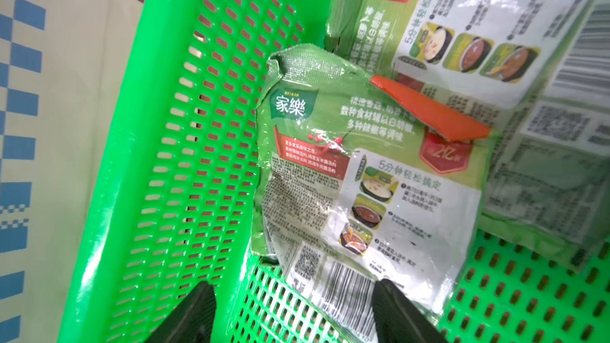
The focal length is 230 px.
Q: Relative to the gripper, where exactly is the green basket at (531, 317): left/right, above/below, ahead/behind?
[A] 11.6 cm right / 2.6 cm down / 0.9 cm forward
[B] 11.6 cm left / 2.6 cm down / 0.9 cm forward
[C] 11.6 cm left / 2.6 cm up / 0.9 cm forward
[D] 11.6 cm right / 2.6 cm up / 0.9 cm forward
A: A
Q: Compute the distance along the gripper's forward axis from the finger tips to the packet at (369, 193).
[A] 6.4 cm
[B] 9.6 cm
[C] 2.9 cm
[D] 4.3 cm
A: C
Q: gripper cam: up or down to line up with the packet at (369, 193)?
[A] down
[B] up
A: B
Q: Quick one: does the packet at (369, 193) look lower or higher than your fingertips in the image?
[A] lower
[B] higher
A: B
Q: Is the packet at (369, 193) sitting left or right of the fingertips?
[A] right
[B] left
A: A
